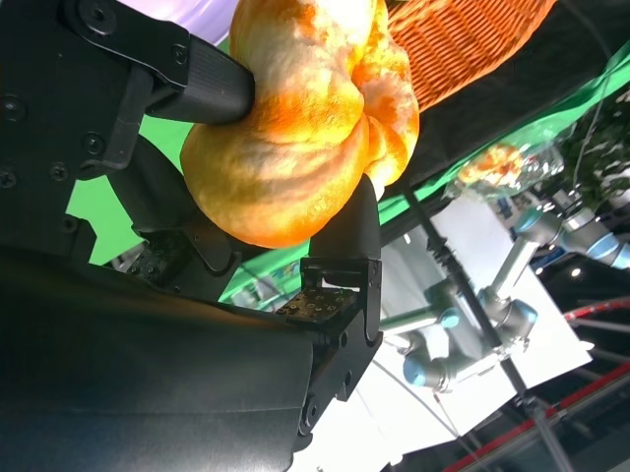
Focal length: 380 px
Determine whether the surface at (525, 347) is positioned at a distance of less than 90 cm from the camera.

no

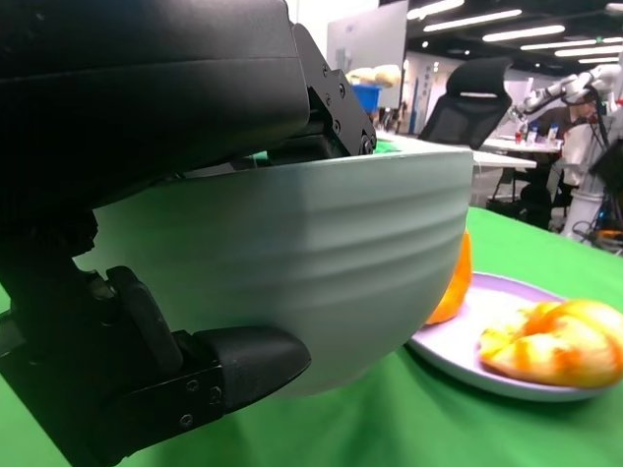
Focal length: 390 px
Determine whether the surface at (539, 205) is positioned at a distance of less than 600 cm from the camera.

yes

